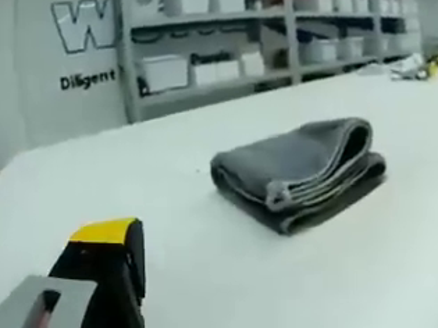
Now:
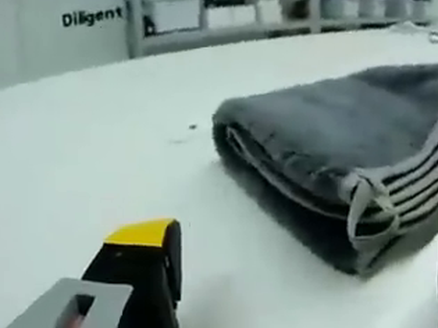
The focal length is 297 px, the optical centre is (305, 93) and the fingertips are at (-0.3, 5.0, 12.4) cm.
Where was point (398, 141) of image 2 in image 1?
[308, 166]
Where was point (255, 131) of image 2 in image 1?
[232, 167]
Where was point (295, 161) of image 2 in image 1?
[251, 182]
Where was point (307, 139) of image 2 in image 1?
[259, 170]
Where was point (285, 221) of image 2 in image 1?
[259, 218]
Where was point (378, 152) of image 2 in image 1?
[295, 173]
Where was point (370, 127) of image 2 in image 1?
[292, 160]
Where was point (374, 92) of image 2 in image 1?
[301, 139]
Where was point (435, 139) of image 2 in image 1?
[329, 163]
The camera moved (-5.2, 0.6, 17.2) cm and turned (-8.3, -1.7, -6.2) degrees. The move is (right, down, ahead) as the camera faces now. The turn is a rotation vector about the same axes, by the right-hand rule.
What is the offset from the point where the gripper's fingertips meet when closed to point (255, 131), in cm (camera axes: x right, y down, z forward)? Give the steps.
Match in image 1: (232, 167)
Lens distortion: too large to triangulate
Depth by eye ≈ 17.6 cm
Right of the camera = (x - centre x) × depth / focal length = (255 - 305) × 17.6 / 297 = -3.0 cm
Down from the camera = (y - centre y) × depth / focal length = (131 - 93) × 17.6 / 297 = 2.3 cm
From the fingertips = (right, down, depth) - fingertips = (-3.0, 2.3, 17.6) - (-0.3, 5.0, 12.4) = (-2.7, -2.7, 5.2) cm
Would closing now pinch that exact spot? no
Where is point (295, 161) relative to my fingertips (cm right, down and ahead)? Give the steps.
Match in image 1: (251, 182)
Lens distortion: too large to triangulate
Depth by eye ≈ 14.8 cm
Right of the camera = (x - centre x) × depth / focal length = (295 - 305) × 14.8 / 297 = -0.5 cm
Down from the camera = (y - centre y) × depth / focal length = (161 - 93) × 14.8 / 297 = 3.4 cm
From the fingertips = (right, down, depth) - fingertips = (-0.5, 3.4, 14.8) - (-0.3, 5.0, 12.4) = (-0.2, -1.6, 2.4) cm
Would closing now pinch that exact spot? no
